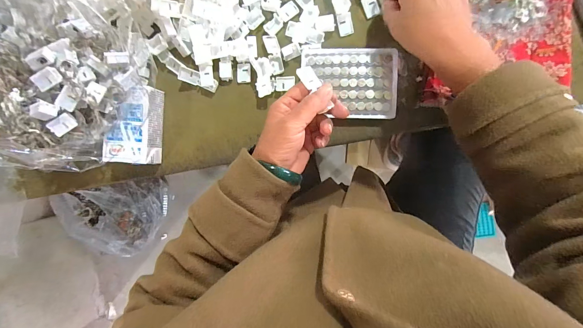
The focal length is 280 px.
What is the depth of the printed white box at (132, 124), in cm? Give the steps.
Opposite edges: (135, 86), (134, 164)
Physical size ≈ 11.1 cm
Apparent size = √((135 − 134)² + (164 − 86)²) = 78 px
Distance from the camera = focal length × physical size / apparent size = 280 × 11.1 / 78 = 39.8 cm
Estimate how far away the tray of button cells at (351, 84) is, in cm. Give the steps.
Opposite edges: (301, 67), (398, 67)
Physical size ≈ 13.4 cm
Apparent size = 398 − 301 = 97 px
Distance from the camera = focal length × physical size / apparent size = 280 × 13.4 / 97 = 38.7 cm
